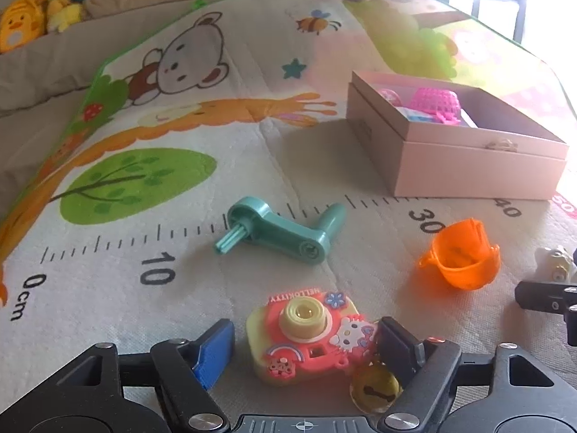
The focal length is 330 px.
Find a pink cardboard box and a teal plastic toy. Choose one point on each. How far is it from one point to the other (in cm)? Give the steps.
Pink cardboard box: at (508, 158), depth ≈ 25.2 cm
Teal plastic toy: at (253, 222), depth ≈ 20.9 cm
Offset in the image plane ≈ 22.6 cm
Depth offset = 25.2 - 20.9 = 4.3 cm
Total distance = √(offset in the image plane² + depth offset²) = √(22.6² + 4.3²) = 23.0 cm
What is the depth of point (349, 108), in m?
0.388
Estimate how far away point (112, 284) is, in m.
0.186
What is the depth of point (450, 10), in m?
0.506
